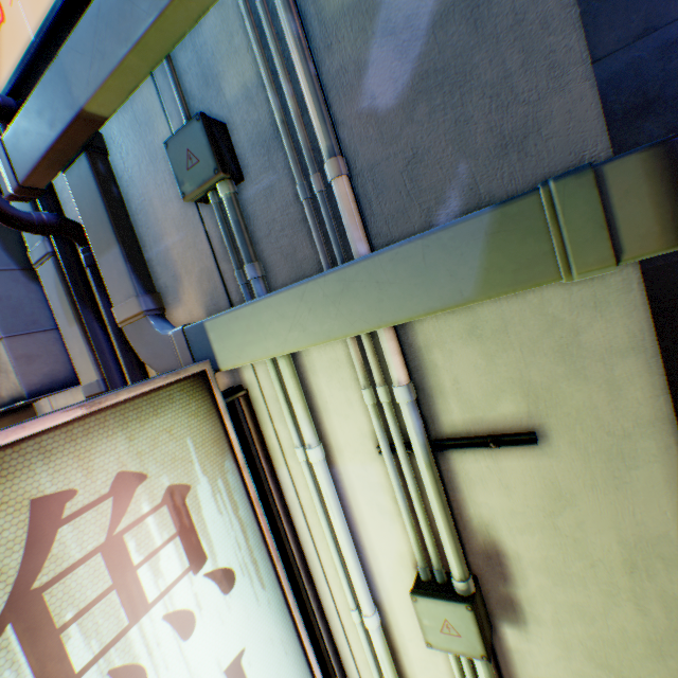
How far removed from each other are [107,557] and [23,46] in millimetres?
2628

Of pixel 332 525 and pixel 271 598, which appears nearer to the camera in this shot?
pixel 271 598

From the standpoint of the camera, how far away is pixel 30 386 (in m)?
2.53

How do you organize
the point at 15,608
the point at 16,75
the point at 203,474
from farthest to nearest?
1. the point at 16,75
2. the point at 203,474
3. the point at 15,608

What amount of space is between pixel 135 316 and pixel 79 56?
1.27 meters

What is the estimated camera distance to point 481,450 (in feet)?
4.96

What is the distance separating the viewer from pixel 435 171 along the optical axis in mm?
1345

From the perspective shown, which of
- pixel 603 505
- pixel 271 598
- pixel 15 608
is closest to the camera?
pixel 15 608

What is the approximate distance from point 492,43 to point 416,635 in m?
2.80

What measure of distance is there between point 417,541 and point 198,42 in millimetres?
2741

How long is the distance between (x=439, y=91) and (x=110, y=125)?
2.04 m

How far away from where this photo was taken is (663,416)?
1188mm

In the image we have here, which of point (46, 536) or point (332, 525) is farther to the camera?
point (332, 525)

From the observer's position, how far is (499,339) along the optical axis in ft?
4.51

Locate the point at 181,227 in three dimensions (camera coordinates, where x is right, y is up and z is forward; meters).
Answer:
(-0.95, 0.67, 2.04)

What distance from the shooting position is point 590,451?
132 cm

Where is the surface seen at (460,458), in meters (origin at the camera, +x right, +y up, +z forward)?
(0.56, -0.55, 1.56)

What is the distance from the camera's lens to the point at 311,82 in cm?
138

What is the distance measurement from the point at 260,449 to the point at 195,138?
1.72m

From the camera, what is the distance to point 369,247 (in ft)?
4.81

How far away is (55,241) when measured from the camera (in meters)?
2.33

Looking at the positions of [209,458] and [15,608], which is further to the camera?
[209,458]

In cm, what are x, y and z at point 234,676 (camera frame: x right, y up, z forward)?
(-47, -152, 152)
